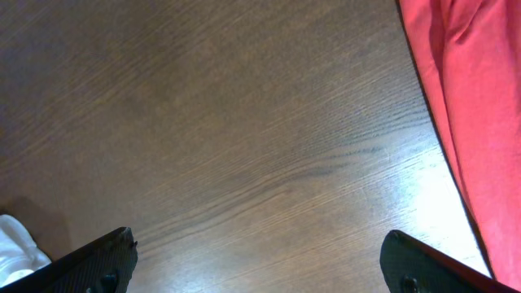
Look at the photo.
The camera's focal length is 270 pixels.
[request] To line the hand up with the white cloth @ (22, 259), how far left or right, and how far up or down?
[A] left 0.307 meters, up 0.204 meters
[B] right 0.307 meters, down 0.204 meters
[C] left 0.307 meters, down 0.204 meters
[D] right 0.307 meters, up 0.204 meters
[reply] C
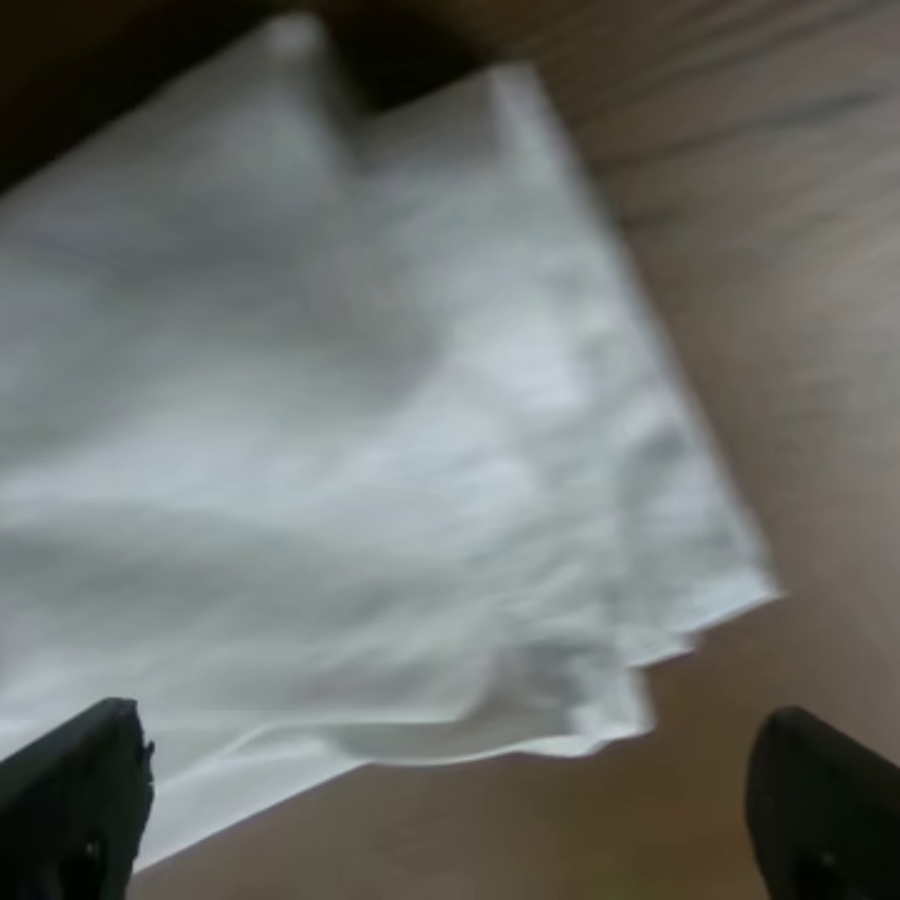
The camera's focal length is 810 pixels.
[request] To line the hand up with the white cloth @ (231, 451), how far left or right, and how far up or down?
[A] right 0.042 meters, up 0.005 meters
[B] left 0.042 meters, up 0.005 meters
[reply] B
